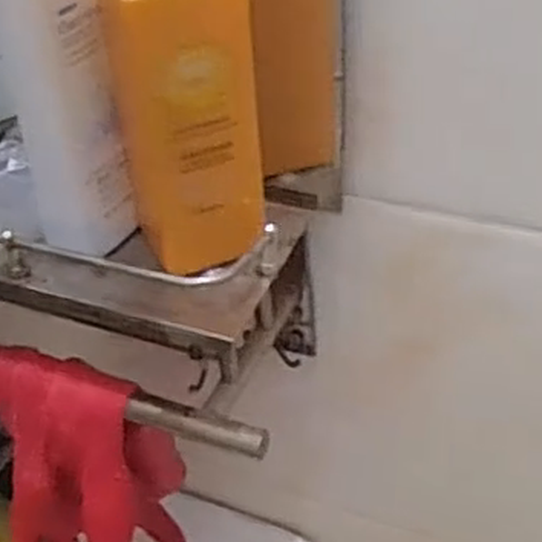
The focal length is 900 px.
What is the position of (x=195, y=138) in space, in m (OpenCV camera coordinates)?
(-0.038, -0.066, 0.444)

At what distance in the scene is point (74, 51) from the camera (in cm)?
44.5

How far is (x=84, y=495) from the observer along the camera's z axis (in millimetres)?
568

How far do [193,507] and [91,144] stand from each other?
14.94 inches

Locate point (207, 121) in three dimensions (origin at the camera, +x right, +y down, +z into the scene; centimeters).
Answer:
(-3.2, -7.4, 44.1)

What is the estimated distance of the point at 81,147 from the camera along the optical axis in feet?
1.54

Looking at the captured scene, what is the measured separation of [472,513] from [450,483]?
40 millimetres

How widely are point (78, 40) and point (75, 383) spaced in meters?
0.22

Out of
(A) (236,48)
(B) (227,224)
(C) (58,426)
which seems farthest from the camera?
(C) (58,426)

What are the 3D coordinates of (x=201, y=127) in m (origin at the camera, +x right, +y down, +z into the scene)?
(-0.035, -0.071, 0.443)

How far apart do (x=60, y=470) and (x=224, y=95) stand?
27.5cm

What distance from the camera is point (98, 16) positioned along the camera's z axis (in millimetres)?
447

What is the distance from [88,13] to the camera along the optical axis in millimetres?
443

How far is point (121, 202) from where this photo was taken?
20.12 inches

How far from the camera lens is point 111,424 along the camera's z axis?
0.57 m

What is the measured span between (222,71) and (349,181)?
12.7 cm

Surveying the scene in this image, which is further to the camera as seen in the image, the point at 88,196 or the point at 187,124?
the point at 88,196

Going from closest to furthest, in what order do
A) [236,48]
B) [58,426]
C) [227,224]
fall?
[236,48] → [227,224] → [58,426]

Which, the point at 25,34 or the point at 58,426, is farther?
the point at 58,426

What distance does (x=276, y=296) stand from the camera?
59.2cm

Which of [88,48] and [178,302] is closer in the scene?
[88,48]

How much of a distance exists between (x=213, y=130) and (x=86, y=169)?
7.8 cm

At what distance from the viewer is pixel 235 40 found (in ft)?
1.40
